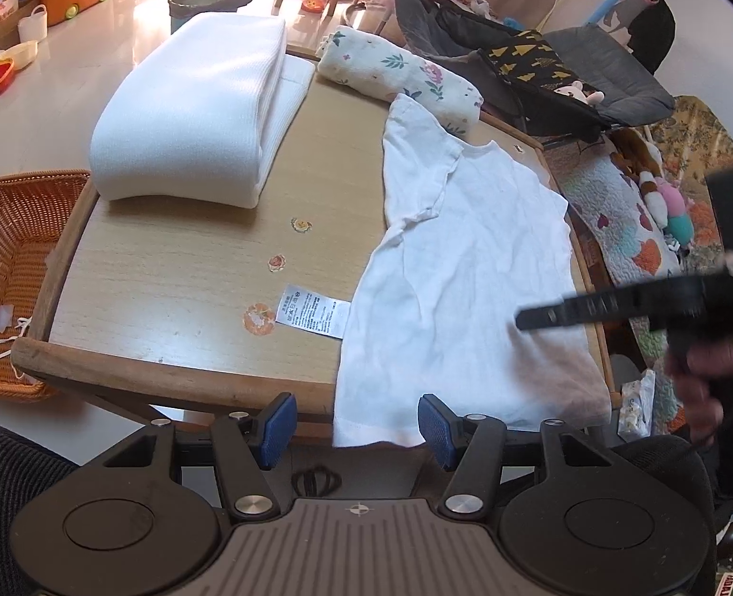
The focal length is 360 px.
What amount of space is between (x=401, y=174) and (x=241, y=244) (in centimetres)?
15.0

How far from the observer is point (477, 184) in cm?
33.0

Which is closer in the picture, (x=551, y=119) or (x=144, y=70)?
(x=144, y=70)

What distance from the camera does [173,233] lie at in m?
0.198

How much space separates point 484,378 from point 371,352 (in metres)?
0.090

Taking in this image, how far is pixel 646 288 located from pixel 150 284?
0.264m

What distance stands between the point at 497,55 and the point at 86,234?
3.909 feet

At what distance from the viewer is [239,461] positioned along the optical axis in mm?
75

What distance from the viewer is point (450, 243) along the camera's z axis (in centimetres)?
28.2

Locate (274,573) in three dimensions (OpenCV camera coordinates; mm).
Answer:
(-14, 41, 41)

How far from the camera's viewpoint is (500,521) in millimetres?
52

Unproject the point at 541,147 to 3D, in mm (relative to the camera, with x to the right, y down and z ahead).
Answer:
(263, -229, 457)

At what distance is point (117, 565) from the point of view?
33 mm

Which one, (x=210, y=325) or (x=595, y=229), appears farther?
(x=595, y=229)

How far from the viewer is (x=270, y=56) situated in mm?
221

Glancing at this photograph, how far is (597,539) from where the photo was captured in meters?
0.041

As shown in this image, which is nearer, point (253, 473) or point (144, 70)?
point (253, 473)

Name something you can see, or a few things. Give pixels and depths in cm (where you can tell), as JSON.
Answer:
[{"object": "folded white blanket", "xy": [193, 105], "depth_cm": 16.4}, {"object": "white shirt", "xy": [465, 282], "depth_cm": 27.0}, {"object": "wicker basket", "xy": [18, 252]}]
